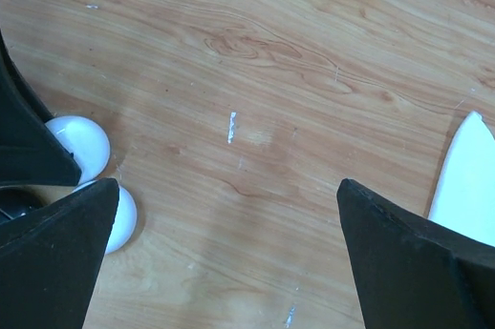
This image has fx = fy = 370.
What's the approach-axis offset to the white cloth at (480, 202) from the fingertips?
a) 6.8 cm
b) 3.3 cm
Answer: a
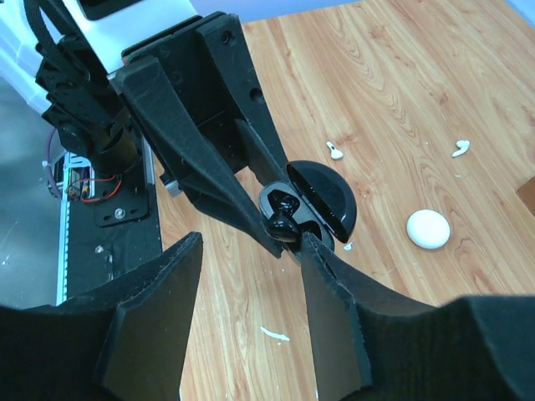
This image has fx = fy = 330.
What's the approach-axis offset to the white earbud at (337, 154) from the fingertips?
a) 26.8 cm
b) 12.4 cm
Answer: a
